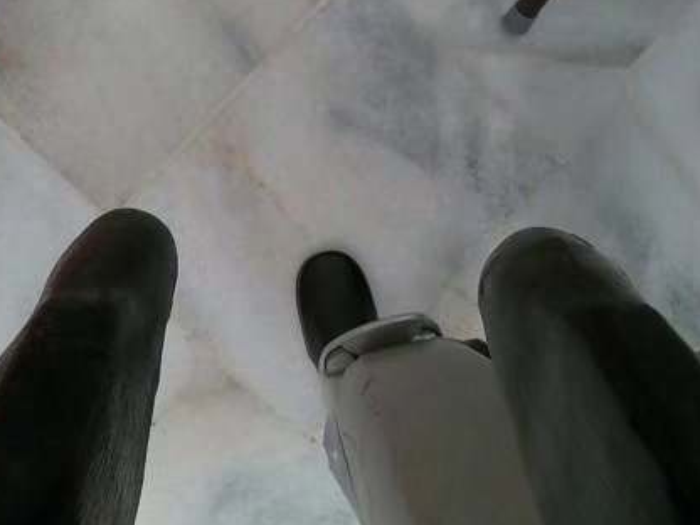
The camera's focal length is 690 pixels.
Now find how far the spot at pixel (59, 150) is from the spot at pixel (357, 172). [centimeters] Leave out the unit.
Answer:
28.3
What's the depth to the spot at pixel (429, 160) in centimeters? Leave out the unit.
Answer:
65.3
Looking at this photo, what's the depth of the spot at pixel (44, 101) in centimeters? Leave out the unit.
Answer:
60.8
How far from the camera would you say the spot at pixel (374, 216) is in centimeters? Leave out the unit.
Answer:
65.0
